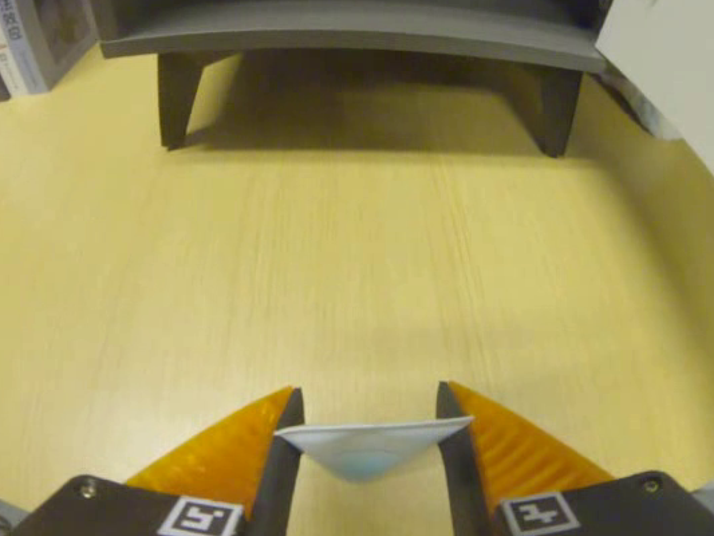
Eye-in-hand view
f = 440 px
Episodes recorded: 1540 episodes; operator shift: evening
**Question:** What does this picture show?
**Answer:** A gripper with orange, ribbed fingers holds a pale, shallow object above a light wood surface, facing a dark piece of furniture on short legs.

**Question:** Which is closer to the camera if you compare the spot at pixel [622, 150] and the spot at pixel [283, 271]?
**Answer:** spot at pixel [283, 271]

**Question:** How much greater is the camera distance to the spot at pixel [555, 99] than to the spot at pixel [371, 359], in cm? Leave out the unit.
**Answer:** 6.5

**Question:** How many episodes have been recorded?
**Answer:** 1540 episodes have been recorded.

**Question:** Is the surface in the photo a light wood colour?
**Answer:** Yes, it is a pale, yellowish wood colour.

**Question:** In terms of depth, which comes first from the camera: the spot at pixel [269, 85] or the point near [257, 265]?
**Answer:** point near [257, 265]

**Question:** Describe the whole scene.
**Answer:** A gripper reaches in from the bottom of the photo, with a pale, bluish-white object held between its two fingers. Beneath it is a mostly bare, light wood surface. A dark grey stand on angled legs is at the top, with what look like books in the upper left corner and a white panel in the upper right.

